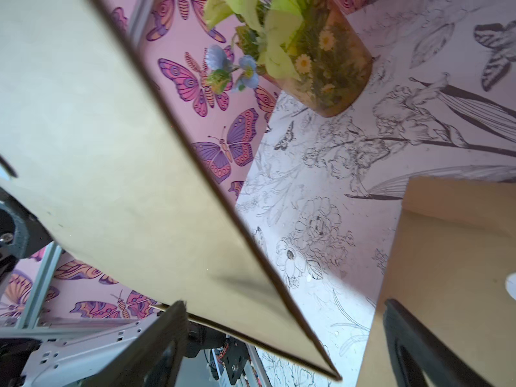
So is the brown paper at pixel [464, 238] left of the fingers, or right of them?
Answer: right
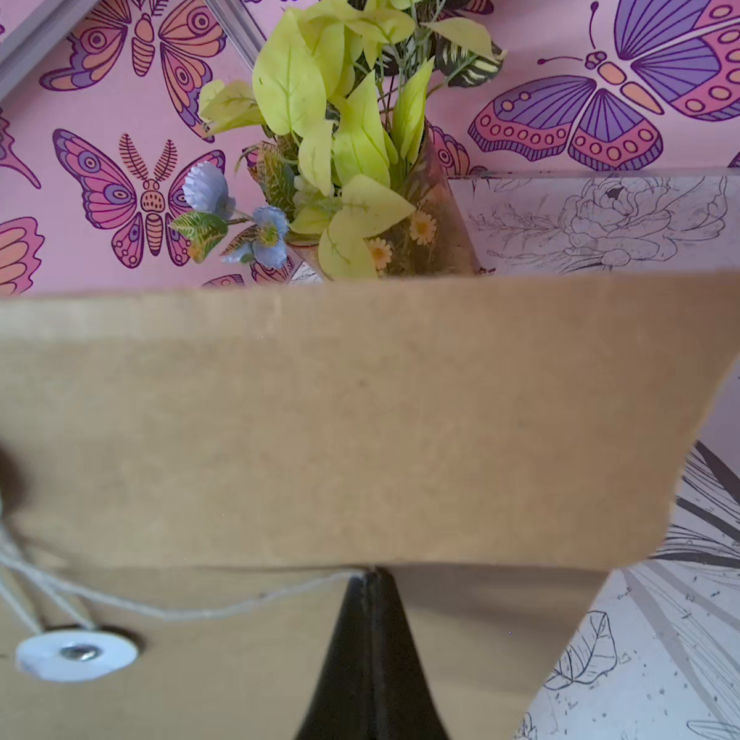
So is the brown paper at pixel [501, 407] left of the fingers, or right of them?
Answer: right
